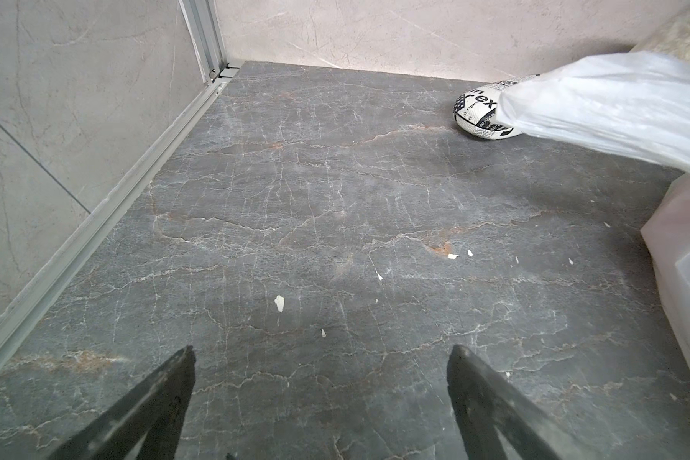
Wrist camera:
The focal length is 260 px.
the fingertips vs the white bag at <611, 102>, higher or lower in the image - Lower
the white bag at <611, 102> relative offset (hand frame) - Right by 17.6 cm, up by 7.7 cm and forward by 10.6 cm
